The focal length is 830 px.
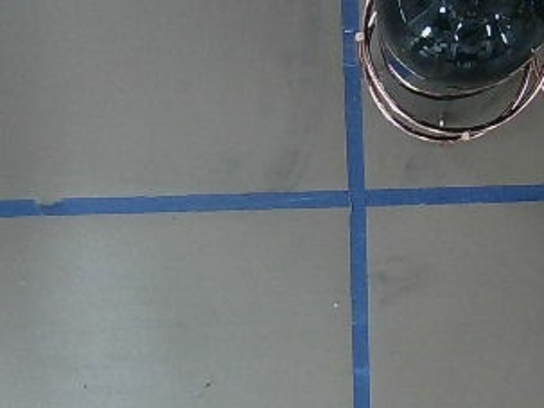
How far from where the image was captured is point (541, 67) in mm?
409

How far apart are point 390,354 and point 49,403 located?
20.9 centimetres

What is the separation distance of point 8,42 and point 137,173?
10.5 centimetres

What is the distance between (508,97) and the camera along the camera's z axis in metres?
0.447

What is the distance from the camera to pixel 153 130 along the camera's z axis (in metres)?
0.504

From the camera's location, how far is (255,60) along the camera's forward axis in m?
0.495

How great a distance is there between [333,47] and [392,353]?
0.183 m

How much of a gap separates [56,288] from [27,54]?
0.451ft

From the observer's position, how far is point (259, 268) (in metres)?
0.497

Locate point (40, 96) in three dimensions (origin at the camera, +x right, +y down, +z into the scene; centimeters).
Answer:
(-13.4, -6.2, 51.3)

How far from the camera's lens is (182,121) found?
1.647ft

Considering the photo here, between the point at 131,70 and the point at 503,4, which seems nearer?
the point at 503,4

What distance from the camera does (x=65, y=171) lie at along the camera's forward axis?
0.512m

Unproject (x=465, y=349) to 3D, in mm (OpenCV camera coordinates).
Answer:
(115, 86, 481)

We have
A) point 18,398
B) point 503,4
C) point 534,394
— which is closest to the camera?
point 503,4

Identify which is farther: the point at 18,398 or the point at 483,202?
the point at 18,398

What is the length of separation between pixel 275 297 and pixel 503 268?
137mm

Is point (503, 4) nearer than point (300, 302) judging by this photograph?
Yes

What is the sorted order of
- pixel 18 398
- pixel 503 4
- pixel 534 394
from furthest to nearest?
pixel 18 398, pixel 534 394, pixel 503 4

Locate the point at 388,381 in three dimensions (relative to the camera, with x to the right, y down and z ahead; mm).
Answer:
(69, 107, 488)

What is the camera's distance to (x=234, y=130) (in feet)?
1.632

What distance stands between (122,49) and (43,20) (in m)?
0.048

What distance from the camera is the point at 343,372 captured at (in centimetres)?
49.2
